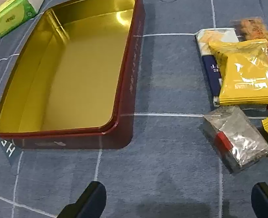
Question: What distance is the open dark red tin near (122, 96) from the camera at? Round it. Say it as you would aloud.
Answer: Twenty centimetres.

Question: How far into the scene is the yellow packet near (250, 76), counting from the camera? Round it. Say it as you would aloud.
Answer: Eighteen centimetres.

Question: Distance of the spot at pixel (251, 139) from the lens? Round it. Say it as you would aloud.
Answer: Seventeen centimetres.

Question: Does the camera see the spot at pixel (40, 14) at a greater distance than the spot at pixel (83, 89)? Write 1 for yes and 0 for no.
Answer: 1

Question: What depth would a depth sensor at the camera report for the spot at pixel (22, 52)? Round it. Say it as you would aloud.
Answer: Twenty-nine centimetres.

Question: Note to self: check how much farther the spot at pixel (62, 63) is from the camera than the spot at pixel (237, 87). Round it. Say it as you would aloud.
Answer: Twelve centimetres.

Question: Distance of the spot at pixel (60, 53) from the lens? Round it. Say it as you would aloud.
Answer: Thirty-two centimetres.

